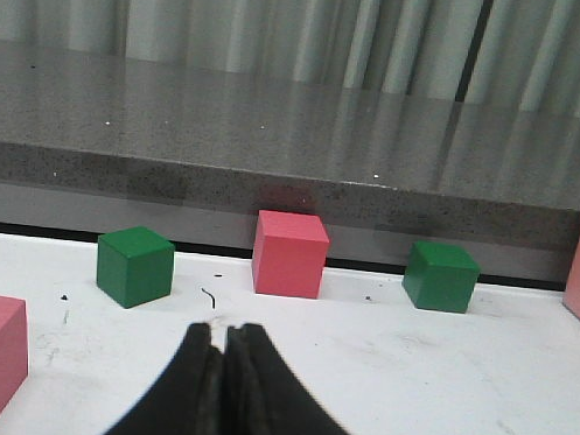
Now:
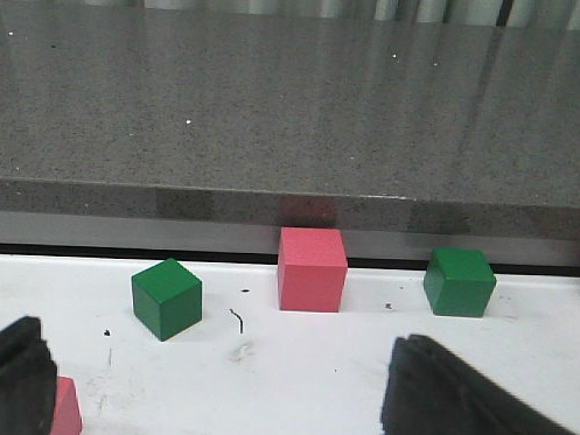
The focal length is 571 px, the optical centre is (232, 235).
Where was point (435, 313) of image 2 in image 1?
[417, 306]
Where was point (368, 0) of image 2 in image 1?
[337, 70]
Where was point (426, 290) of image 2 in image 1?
[406, 288]
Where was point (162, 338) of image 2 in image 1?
[126, 306]
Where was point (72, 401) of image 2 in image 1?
[20, 331]
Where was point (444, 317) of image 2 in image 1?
[425, 311]
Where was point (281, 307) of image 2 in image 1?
[257, 289]
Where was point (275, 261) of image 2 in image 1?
[251, 253]
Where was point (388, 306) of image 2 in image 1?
[368, 298]
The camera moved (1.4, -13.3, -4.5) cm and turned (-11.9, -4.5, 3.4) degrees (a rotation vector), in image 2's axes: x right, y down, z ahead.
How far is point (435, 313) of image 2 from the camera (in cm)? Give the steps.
Match in image 1: (417, 306)
Lens distortion: small
With the camera's turn undone = (417, 306) rotated by (11.9, 4.5, -3.4) degrees = (468, 174)
Parallax in y = 174 - 313 = -139 px
Pixels from centre = 174 - 235 = -61 px
Depth = (focal length * move down - pixels from centre * move ahead) / parallax = (571 * (-13.3) - (-61) * (-4.5)) / (-139) = (-7594.3 - 274.5) / (-139) = -7868.8 / (-139) = 56.6 cm
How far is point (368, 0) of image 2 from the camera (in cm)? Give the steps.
Match in image 1: (337, 70)
Lens distortion: small
With the camera's turn undone = (337, 70) rotated by (11.9, 4.5, -3.4) degrees = (381, -82)
Parallax in y = -82 - 0 = -82 px
Pixels from centre = -82 - 235 = -317 px
Depth = (focal length * move down - pixels from centre * move ahead) / parallax = (571 * (-13.3) - (-317) * (-4.5)) / (-82) = (-7594.3 - 1426.5) / (-82) = -9020.8 / (-82) = 110.0 cm
